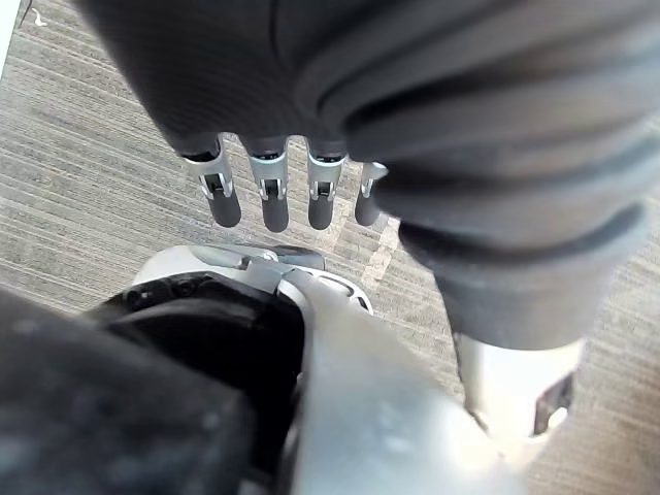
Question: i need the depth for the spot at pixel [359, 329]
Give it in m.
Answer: 0.098

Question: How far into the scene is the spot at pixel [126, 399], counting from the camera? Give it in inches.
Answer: 2.4

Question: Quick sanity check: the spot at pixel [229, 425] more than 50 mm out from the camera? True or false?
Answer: true

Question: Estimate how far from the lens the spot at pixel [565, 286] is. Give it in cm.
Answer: 6.0

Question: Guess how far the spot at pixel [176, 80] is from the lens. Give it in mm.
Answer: 81

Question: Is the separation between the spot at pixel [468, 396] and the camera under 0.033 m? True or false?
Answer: false

